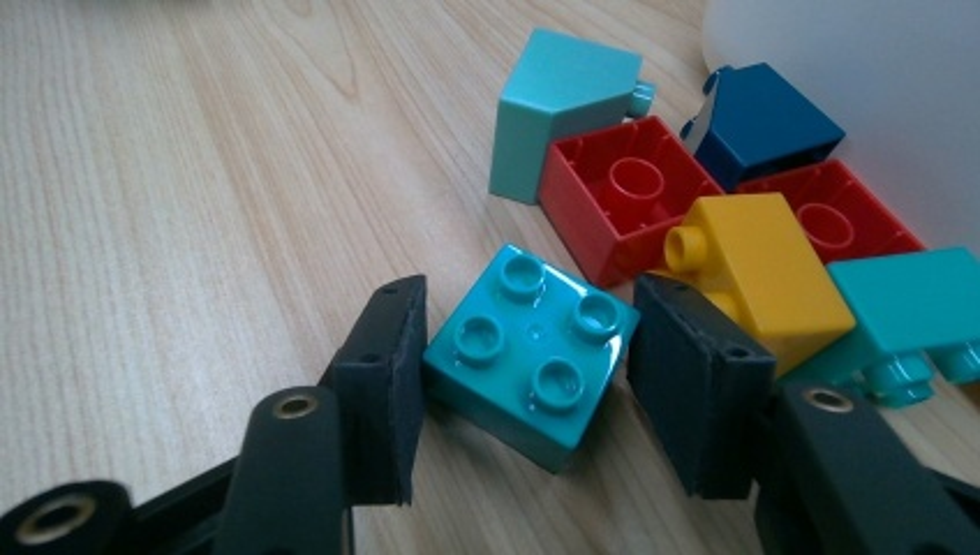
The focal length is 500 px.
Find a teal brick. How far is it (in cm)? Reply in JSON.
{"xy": [532, 350], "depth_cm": 8.2}
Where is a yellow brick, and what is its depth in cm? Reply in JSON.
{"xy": [768, 271], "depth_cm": 9.4}
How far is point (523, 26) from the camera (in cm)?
18.5
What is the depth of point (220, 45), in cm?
16.6
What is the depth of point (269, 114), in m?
0.149
